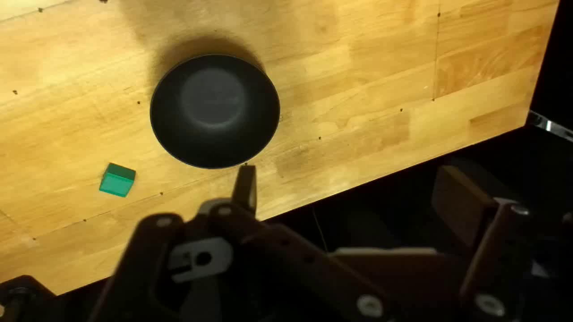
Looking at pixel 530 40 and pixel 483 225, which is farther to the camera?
pixel 530 40

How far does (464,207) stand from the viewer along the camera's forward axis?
0.14 metres

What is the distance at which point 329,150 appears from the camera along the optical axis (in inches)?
23.39

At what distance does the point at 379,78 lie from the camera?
54.1 cm

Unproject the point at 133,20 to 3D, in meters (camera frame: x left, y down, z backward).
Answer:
(0.194, -0.178, -0.412)

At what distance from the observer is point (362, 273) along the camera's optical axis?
8.6cm

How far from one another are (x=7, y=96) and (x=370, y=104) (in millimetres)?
521

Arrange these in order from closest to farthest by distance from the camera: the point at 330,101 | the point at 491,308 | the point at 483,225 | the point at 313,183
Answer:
the point at 491,308 → the point at 483,225 → the point at 330,101 → the point at 313,183

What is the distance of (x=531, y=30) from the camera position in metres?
0.56

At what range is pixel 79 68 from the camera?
1.395 ft

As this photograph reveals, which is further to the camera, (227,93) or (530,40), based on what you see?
(530,40)

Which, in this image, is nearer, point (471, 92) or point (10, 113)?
point (10, 113)

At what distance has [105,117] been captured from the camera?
46.6 centimetres

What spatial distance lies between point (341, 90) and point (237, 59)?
182 mm

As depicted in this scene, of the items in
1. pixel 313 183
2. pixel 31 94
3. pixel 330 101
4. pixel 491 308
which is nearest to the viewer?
pixel 491 308

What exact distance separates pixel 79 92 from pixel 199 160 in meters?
0.18

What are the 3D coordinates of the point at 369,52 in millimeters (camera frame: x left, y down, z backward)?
(-127, -172, -513)

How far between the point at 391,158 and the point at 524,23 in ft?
1.02

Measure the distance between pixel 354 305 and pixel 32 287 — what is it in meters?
0.73

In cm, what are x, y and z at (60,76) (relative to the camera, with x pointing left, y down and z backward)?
(29.4, -11.1, -42.5)

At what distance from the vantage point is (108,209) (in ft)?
1.79

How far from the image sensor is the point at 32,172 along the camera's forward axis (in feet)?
1.58

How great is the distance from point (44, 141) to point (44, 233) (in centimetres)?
17.7
